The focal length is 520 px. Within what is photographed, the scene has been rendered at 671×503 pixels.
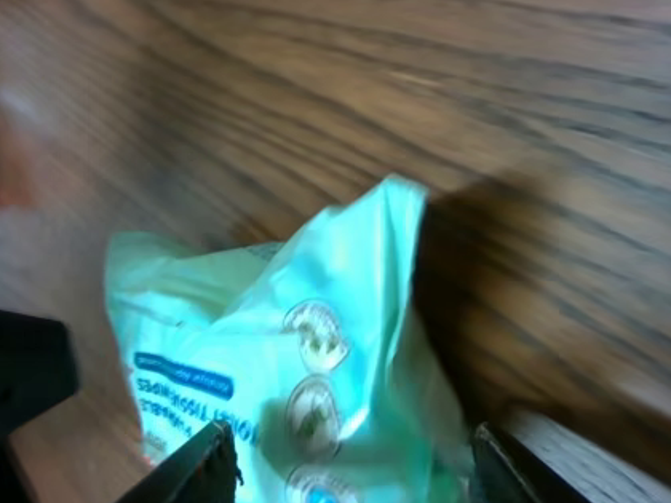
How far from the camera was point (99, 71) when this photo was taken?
205 mm

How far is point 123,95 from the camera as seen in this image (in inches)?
7.67

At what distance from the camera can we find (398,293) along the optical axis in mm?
89

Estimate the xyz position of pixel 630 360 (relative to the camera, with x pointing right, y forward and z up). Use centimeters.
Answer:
(5.2, 8.9, -1.9)

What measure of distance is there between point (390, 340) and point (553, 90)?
0.174 ft

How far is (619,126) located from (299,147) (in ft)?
0.25

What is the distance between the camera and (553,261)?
0.315 ft

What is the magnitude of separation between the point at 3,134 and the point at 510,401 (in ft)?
1.01

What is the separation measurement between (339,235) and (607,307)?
0.05m

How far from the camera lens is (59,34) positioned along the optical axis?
22.4 cm

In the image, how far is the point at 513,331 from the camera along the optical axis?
0.10 m

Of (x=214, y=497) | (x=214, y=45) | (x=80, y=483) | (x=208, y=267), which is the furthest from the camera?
(x=80, y=483)

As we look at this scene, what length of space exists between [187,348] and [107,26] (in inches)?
5.49

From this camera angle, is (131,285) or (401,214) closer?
(401,214)

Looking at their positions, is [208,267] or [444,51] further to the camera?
[208,267]

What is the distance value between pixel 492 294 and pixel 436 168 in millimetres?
29

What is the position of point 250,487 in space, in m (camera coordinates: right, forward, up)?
(-0.017, 0.105, -0.048)

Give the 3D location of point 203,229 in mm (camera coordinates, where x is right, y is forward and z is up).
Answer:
(-43, 173, 7)

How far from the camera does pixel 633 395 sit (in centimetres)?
9.0

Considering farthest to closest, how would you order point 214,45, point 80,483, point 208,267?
point 80,483
point 214,45
point 208,267

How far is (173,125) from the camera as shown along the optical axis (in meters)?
0.17

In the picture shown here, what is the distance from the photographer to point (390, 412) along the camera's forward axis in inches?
3.58
